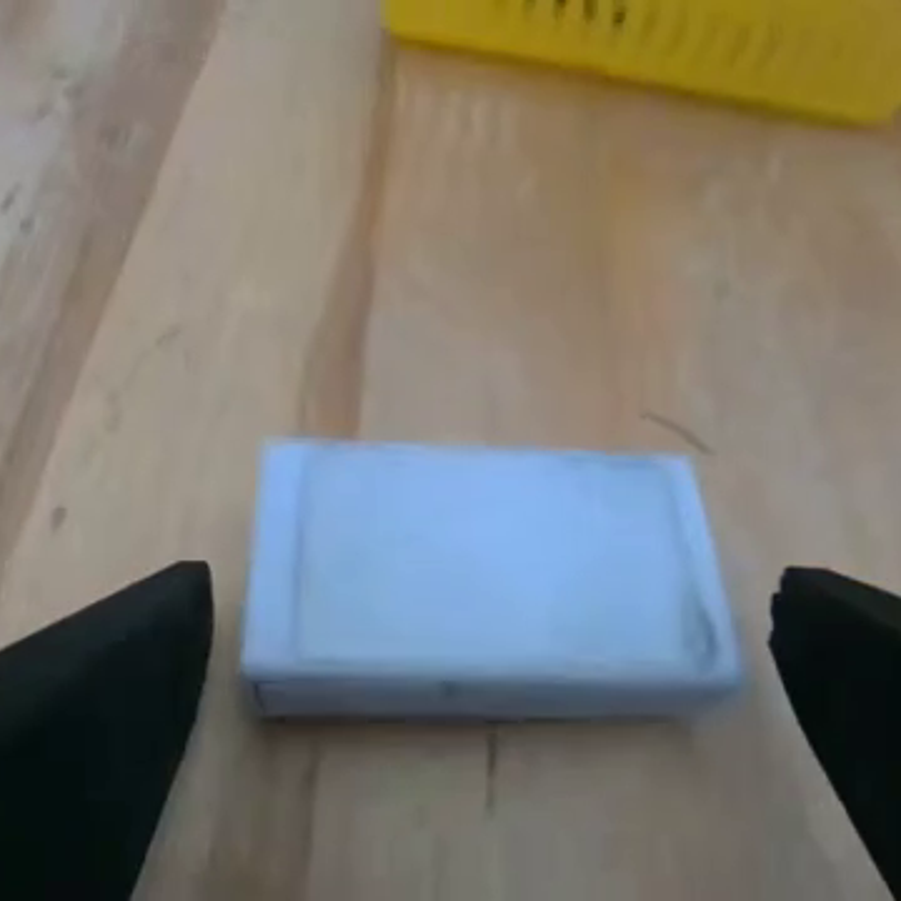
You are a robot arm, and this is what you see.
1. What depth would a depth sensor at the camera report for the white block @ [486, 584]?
About 4.0 inches
